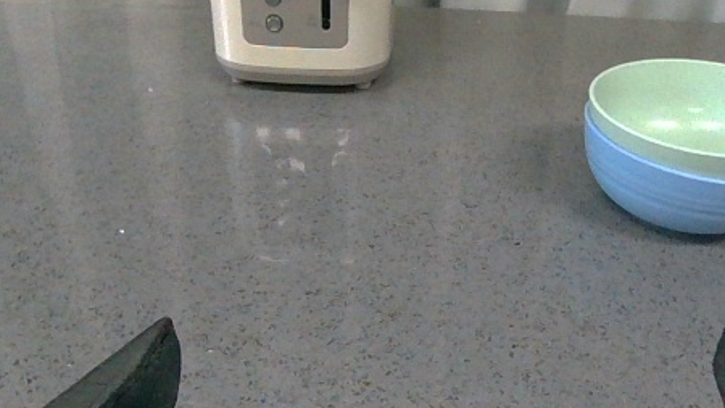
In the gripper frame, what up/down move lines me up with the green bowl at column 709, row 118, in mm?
The up/down move of the end effector in its own frame that lines it up with the green bowl at column 709, row 118 is 98mm down.
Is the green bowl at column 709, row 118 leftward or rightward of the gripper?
In this image, the green bowl at column 709, row 118 sits on the gripper's right.
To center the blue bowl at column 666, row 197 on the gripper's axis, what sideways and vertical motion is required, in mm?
The in-plane displacement from the gripper axis to the blue bowl at column 666, row 197 amounts to 150mm right and 104mm down.
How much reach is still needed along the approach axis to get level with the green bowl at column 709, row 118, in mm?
The forward offset of the green bowl at column 709, row 118 from the gripper's fingertips along the approach axis is 335mm.
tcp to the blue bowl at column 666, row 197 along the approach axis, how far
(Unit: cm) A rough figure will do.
The axial distance from the jaws to the blue bowl at column 666, row 197 is 23cm.
